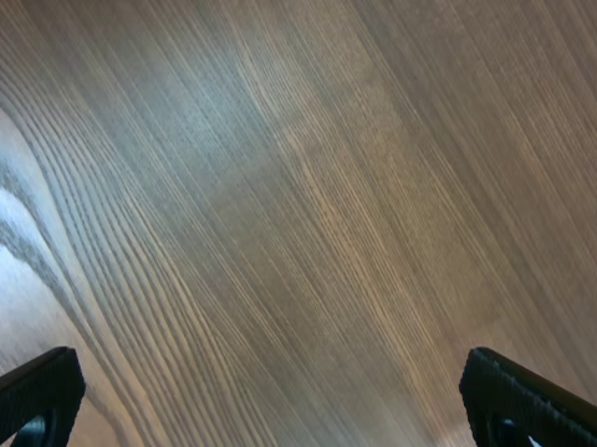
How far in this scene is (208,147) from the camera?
1.035ft

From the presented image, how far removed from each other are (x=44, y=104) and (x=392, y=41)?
279 mm

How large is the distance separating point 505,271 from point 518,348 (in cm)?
7.0

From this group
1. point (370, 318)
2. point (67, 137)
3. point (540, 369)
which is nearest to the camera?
point (67, 137)

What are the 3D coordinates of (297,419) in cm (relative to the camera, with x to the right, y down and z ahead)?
(-0.1, 16.4, 33.7)

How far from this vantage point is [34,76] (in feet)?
0.963

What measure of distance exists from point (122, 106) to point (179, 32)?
0.072 metres

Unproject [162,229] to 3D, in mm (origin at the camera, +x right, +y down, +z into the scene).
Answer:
(-108, 4, 313)

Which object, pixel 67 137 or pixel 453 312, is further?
pixel 453 312

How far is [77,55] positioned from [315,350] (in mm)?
300

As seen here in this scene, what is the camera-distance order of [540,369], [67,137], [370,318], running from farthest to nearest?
[540,369] → [370,318] → [67,137]

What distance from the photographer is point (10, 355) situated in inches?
11.81

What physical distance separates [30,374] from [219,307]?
0.252m

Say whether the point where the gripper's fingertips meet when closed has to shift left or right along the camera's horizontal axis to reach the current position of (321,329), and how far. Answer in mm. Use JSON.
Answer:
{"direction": "right", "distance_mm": 25}

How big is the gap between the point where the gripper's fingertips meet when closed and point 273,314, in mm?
239

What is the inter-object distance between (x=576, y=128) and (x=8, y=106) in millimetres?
467

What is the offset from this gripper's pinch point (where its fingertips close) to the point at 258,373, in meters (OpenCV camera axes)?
(-0.028, 0.089, 0.235)

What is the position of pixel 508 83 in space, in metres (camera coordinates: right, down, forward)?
(0.177, -0.119, 0.351)

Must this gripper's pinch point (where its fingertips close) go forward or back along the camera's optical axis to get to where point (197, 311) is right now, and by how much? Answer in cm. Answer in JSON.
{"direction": "forward", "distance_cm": 22.5}

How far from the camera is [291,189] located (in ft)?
1.074

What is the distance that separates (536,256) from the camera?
14.26 inches

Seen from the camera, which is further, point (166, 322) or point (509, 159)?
point (509, 159)

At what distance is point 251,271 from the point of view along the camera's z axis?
32.5 centimetres

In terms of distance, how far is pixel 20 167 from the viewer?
11.60 inches

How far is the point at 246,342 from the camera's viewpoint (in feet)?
1.074

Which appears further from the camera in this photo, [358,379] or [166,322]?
[358,379]

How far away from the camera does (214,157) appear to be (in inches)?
12.46
